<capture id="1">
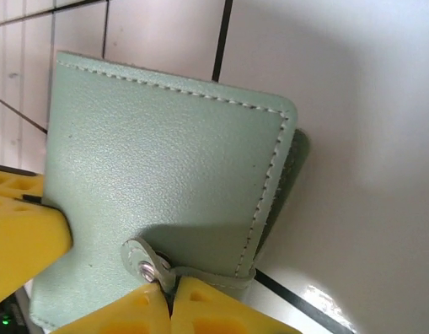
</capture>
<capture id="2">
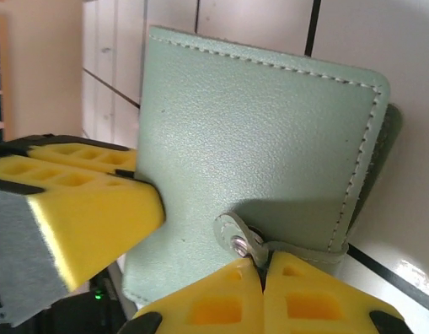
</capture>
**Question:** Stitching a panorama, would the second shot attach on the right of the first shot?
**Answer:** no

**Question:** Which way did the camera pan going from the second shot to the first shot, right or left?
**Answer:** right

